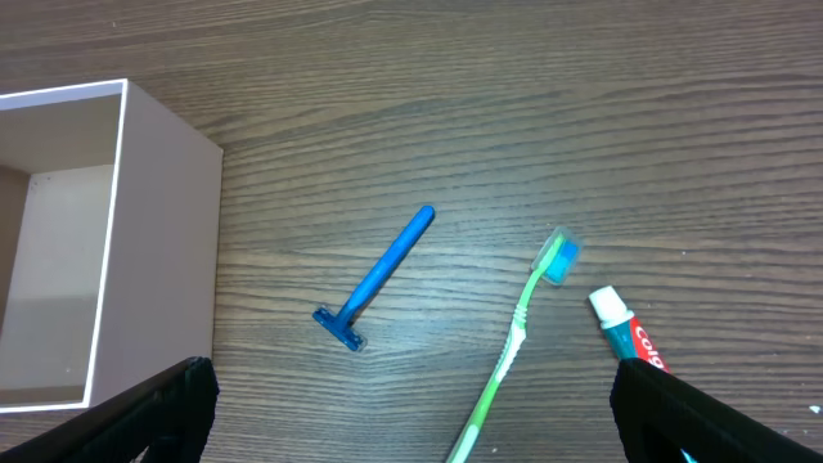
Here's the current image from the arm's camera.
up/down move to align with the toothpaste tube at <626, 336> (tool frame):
down by 95 mm
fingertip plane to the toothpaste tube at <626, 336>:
134 mm
